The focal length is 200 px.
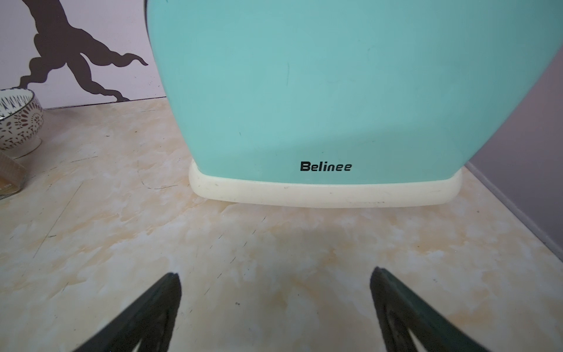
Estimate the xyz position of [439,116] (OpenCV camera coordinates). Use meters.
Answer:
(0.112, -0.033, 0.133)

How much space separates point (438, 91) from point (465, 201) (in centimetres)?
14.8

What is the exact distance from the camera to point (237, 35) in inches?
4.29

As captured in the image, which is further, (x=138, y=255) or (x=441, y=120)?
(x=138, y=255)

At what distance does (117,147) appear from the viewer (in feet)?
0.922

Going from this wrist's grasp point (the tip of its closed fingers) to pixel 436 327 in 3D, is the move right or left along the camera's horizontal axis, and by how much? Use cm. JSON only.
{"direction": "right", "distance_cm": 5.0}

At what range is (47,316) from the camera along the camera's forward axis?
0.153 m

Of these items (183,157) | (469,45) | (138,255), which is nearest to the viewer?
(469,45)

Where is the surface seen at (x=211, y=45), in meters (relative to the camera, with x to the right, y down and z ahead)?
(-0.036, -0.066, 0.114)

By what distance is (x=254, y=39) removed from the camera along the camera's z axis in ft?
0.359

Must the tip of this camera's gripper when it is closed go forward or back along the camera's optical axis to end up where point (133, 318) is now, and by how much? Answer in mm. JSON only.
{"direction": "back", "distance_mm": 27}

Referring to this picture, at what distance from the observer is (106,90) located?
1.293 feet

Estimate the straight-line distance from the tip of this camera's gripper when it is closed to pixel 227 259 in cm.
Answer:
9.4

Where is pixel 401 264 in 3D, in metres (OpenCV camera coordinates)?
(0.109, 0.076, 0.169)

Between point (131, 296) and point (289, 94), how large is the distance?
19.2 cm

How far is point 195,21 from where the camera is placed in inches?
4.19

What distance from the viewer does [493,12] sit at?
9.8 cm

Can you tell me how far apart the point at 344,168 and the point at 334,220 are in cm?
5.6

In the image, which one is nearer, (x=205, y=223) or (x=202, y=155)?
(x=202, y=155)

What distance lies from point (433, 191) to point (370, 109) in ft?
0.349

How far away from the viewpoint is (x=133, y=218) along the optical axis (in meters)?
0.205

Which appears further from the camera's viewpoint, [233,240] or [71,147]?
[71,147]

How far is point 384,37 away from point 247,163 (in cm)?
12.5

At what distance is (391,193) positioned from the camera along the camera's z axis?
0.587ft

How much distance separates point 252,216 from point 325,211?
0.248 feet

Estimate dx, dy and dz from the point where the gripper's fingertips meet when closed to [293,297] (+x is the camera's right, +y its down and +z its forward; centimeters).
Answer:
(1.5, 4.4, 6.1)

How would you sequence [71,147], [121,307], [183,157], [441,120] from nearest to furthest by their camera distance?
[441,120]
[121,307]
[183,157]
[71,147]
